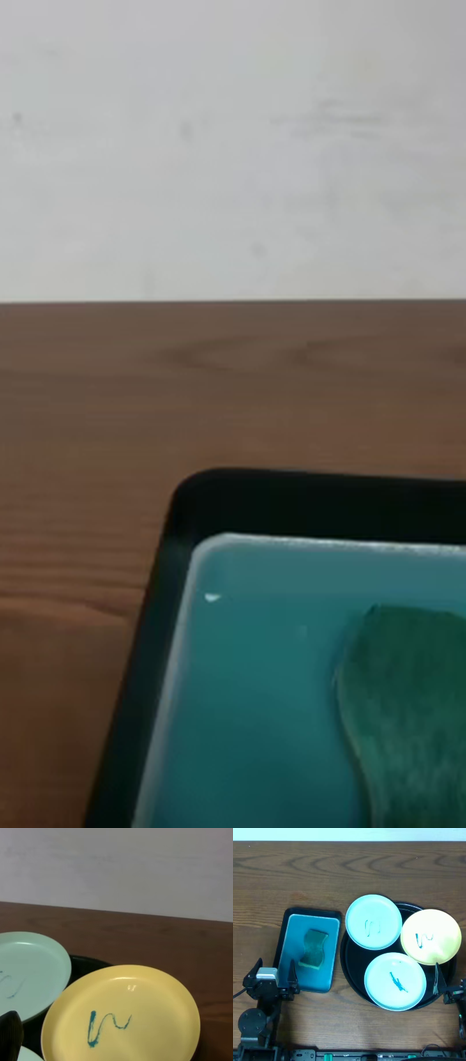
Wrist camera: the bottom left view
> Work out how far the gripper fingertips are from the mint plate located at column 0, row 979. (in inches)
12.1 inches
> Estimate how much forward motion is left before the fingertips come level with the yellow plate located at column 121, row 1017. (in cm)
14.8 centimetres
